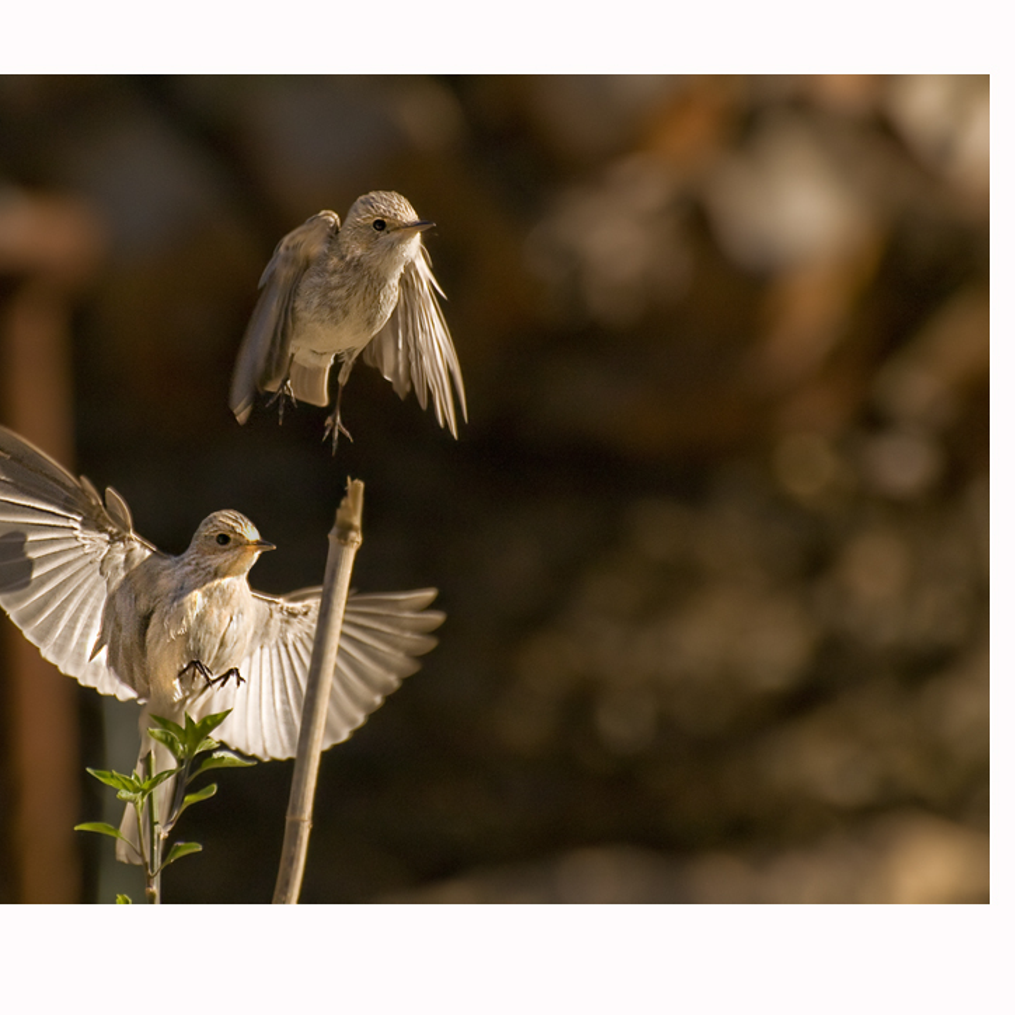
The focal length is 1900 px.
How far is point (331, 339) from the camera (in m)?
0.77
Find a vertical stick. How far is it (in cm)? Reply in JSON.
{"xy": [320, 693], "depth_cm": 67.7}
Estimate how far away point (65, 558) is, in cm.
75.3
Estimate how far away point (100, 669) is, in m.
0.76
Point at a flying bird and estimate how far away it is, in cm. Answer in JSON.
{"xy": [170, 604], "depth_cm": 74.8}
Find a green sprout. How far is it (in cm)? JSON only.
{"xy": [149, 794], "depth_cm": 71.1}
